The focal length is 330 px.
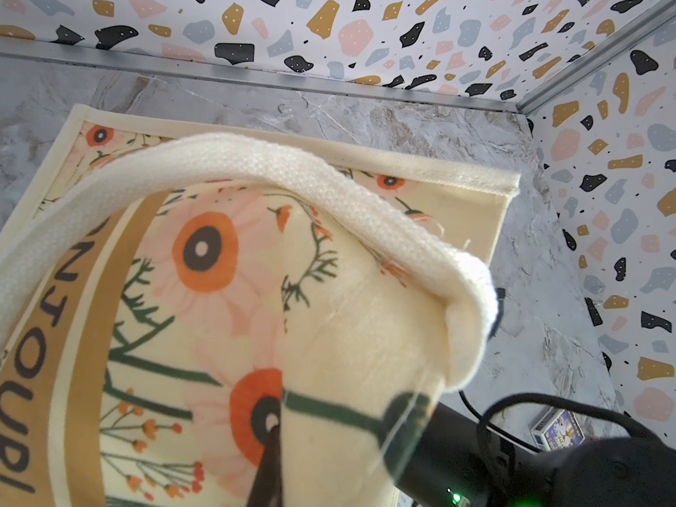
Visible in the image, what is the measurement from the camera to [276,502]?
2.61 inches

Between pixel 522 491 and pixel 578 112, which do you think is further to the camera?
pixel 578 112

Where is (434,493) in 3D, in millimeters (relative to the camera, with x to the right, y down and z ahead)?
(52, 124, 191)

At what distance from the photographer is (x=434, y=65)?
601 mm

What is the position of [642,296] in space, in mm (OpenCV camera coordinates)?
(582, 77, 719)

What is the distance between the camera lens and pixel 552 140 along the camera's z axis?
808mm

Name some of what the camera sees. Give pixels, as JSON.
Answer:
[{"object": "printed fabric", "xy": [343, 337]}, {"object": "thick loop handle", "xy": [241, 156]}]

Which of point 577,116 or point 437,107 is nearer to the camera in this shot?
point 437,107

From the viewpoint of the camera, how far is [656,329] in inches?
27.91

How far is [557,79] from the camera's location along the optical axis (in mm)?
746

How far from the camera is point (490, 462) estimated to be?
0.633 ft

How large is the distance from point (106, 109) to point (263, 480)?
1.388ft

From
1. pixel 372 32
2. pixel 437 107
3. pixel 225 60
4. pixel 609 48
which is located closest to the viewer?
pixel 225 60

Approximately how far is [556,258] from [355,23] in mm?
563

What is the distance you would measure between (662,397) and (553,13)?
2.262ft

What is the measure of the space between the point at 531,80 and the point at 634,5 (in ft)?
0.54

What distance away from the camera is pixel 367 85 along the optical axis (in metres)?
0.58

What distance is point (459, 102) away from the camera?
697 mm
